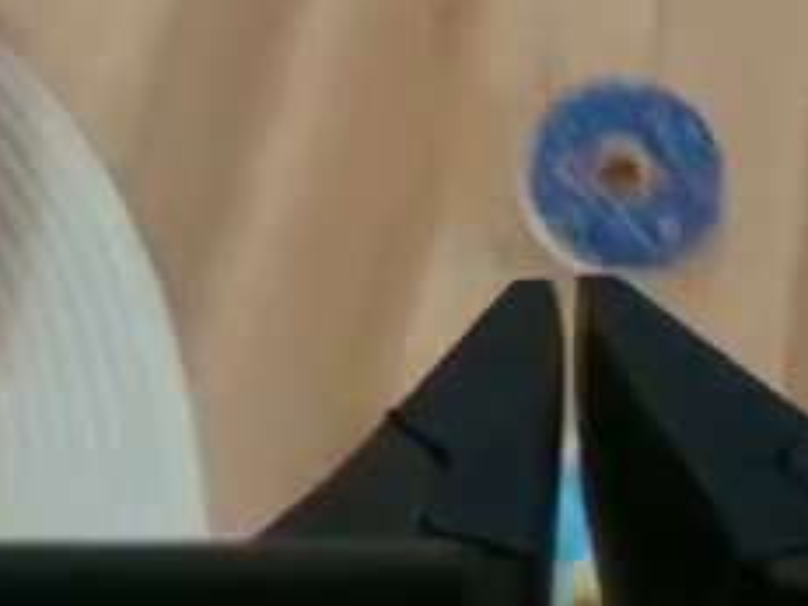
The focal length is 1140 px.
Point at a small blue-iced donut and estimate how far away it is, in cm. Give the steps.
Location: (627, 173)
Edge pixels: (526, 175), (722, 175)
Span in the image = 722 − 526 = 196 px
Physical span ≈ 4.6 cm
Distance from the camera = focal length × physical span ÷ span in the image = 1140 × 4.6 ÷ 196 = 26.8 cm
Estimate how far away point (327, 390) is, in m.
0.26
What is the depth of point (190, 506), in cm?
24.8
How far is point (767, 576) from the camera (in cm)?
5.7
